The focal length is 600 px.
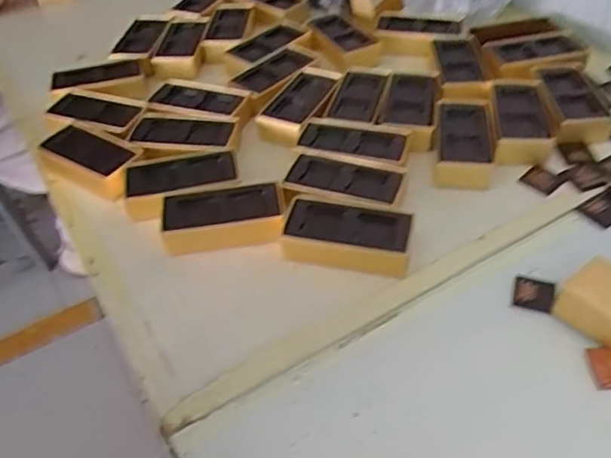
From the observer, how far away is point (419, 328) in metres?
0.496

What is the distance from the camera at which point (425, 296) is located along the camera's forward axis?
519mm

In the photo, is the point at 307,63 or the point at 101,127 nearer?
the point at 101,127

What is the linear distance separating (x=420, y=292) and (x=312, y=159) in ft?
0.618

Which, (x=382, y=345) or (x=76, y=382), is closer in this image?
(x=382, y=345)

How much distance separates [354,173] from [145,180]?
0.220 meters

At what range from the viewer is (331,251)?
535 millimetres

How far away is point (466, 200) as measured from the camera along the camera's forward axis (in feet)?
1.987

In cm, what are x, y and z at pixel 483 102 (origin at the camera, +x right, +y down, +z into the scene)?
(20.0, -14.2, 67.2)

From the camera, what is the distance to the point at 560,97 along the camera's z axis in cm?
67.2

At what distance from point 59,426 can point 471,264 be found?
109.6 cm

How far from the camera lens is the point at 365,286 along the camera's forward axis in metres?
0.526

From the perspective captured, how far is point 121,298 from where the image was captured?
0.537 metres

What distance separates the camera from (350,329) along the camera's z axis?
0.497 meters

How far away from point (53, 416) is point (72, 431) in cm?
5.9

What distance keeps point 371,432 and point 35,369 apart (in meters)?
1.222

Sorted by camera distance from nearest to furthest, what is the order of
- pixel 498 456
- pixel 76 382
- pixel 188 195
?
pixel 498 456 < pixel 188 195 < pixel 76 382

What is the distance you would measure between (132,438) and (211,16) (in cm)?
89.4

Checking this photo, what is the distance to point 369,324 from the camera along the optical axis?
1.645 feet

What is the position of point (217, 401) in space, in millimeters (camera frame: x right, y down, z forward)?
(-67, 131, 454)

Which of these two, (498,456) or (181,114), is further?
(181,114)

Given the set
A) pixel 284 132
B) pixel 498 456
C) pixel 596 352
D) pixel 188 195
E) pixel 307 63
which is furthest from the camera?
pixel 307 63

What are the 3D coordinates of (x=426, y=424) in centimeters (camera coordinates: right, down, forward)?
(8.7, 14.1, 43.1)
